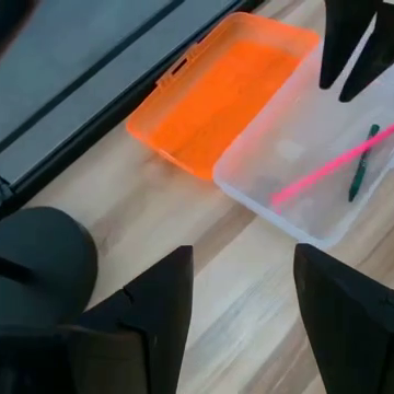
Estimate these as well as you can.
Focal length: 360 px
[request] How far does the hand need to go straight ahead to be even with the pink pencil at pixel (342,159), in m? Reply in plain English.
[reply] Around 0.246 metres forward.
